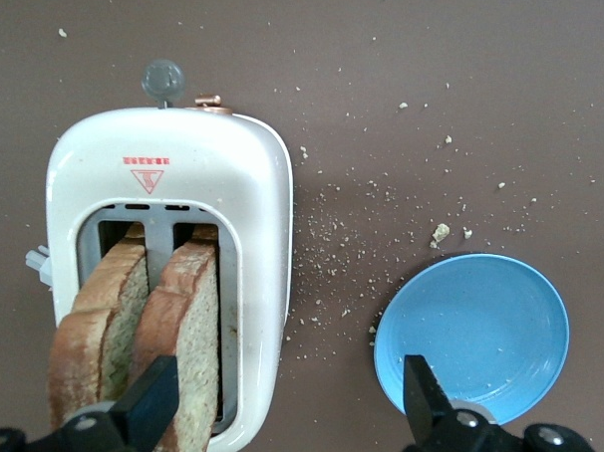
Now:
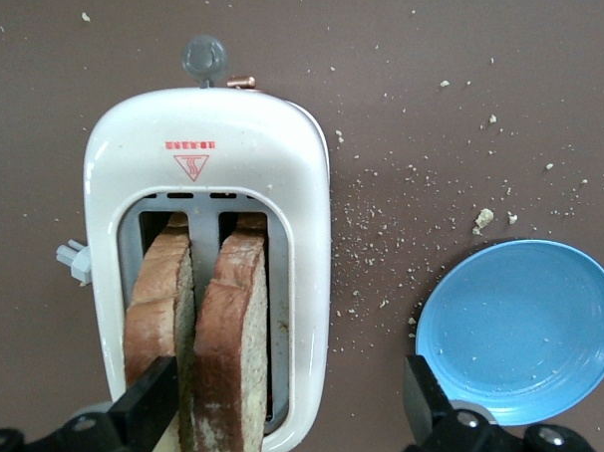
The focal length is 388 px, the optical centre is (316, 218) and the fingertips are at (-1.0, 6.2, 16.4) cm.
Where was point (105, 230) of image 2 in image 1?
[64, 238]
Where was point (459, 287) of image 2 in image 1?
[417, 298]
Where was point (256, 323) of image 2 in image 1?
[199, 328]
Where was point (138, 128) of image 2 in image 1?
[97, 144]
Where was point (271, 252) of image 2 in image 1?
[222, 261]
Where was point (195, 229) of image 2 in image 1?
[151, 238]
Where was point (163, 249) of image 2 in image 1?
[115, 260]
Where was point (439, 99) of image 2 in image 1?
[398, 119]
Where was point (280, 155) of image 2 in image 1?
[229, 172]
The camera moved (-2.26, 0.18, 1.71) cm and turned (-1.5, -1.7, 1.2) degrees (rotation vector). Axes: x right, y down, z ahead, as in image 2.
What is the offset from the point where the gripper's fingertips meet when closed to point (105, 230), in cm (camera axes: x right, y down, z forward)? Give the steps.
Match in image 1: (64, 238)
Lens distortion: small
Without the rotation = (64, 238) rotated by (1.5, 1.7, -1.2) degrees = (81, 233)
Disparity in x = 81 − 105 = -24 px
Pixels from centre = 81 − 316 = -235 px
Depth = (focal length × move right − pixels from centre × move ahead) ÷ disparity = (388 × (-2.26) − (-235) × 1.71) ÷ (-24) = (-876.88 − (-401.85)) ÷ (-24) = -475.03 ÷ (-24) = 19.8 cm
Right of the camera = (x − centre x) × depth ÷ focal length = (105 − 316) × 19.8 ÷ 388 = -10.8 cm
Down from the camera = (y − centre y) × depth ÷ focal length = (230 − 218) × 19.8 ÷ 388 = 0.6 cm
Offset = (right, down, depth) − fingertips = (-10.8, 0.6, 19.8) − (-1.0, 6.2, 16.4) = (-9.8, -5.6, 3.4) cm
If I closed now, would that point be between the fingertips? no
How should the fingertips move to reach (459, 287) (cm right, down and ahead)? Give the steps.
Match in image 1: (417, 298)
Lens distortion: small
Without the rotation = (417, 298) rotated by (1.5, 1.7, -1.2) degrees = (430, 286)
Disparity in x = 430 − 459 = -29 px
Pixels from centre = 430 − 316 = 114 px
Depth = (focal length × move right − pixels from centre × move ahead) ÷ disparity = (388 × (-2.26) − 114 × 1.71) ÷ (-29) = (-876.88 − 194.94) ÷ (-29) = -1071.82 ÷ (-29) = 37.0 cm
Right of the camera = (x − centre x) × depth ÷ focal length = (459 − 316) × 37.0 ÷ 388 = 13.6 cm
Down from the camera = (y − centre y) × depth ÷ focal length = (287 − 218) × 37.0 ÷ 388 = 6.6 cm
Offset = (right, down, depth) − fingertips = (13.6, 6.6, 37.0) − (-1.0, 6.2, 16.4) = (14.6, 0.4, 20.6) cm
If I closed now, would that point be between the fingertips? no
